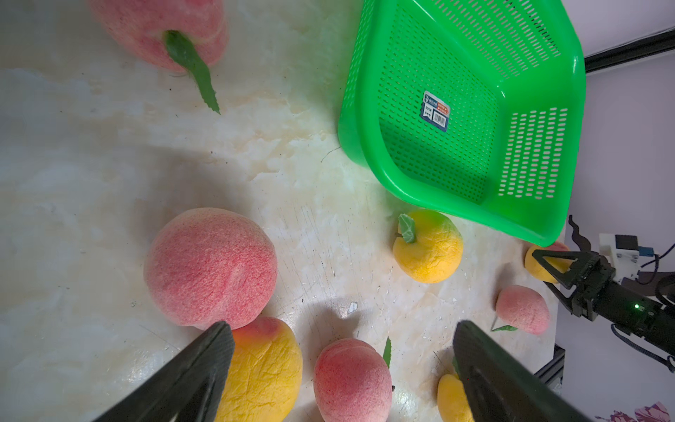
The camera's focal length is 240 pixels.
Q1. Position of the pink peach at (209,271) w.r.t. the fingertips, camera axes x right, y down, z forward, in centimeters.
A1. (-7.1, -1.6, 3.3)

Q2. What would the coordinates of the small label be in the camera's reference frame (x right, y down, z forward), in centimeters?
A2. (12.2, -10.9, 30.3)

